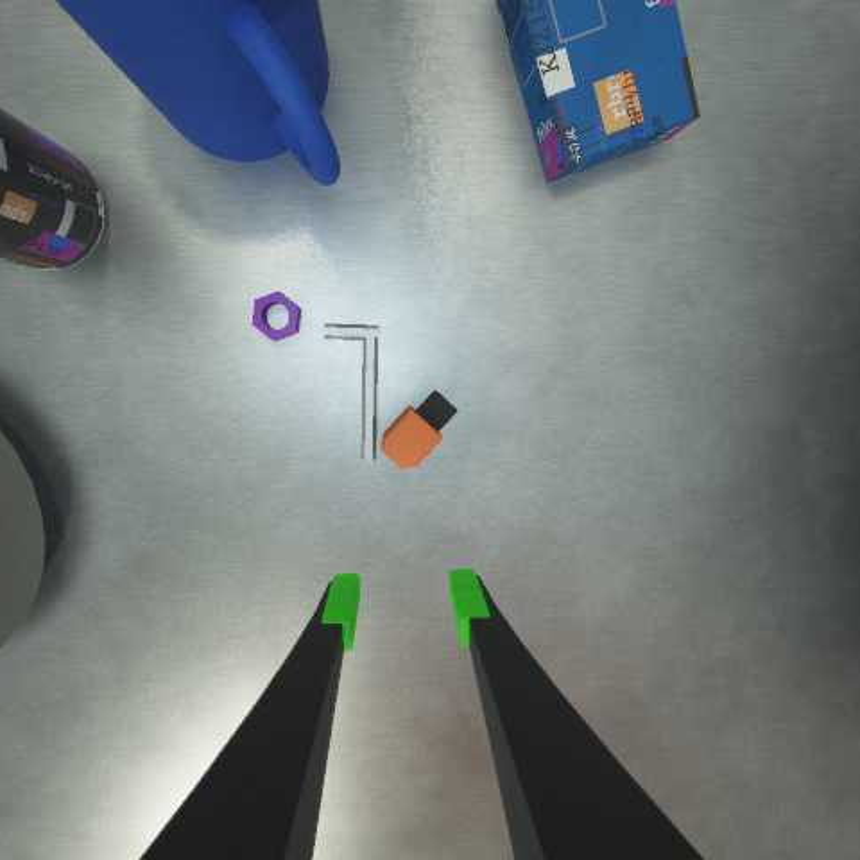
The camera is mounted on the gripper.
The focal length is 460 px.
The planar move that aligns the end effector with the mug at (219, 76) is 56 millimetres left and 149 millimetres up.
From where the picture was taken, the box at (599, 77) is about 188 millimetres away.
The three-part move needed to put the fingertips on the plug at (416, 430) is 7 millimetres right, 28 millimetres up and 89 millimetres forward.
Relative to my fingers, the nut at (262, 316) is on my left.
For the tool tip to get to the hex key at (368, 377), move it 16 millimetres left, 52 millimetres up and 99 millimetres forward.
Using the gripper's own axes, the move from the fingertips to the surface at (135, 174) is 117 millimetres left, 141 millimetres up and 101 millimetres forward.
